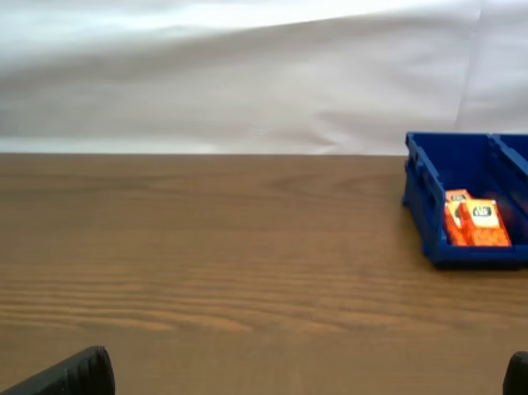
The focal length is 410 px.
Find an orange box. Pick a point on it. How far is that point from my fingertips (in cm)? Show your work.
Where the fingertips would meet: at (301, 376), depth ≈ 9.6 cm
Orange box: at (482, 223), depth ≈ 38.4 cm
Forward = object depth − fingertip depth = 38.4 − 9.6 = 28.8 cm
Right of the fingertips ≈ 17.2 cm
Down from the fingertips ≈ -3.9 cm
Distance = √(forward² + right² + down²) = √(28.8² + 17.2² + (-3.9)²) = 33.8 cm
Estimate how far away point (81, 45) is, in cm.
51.7
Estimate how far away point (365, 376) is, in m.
0.285
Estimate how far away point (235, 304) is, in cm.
34.5
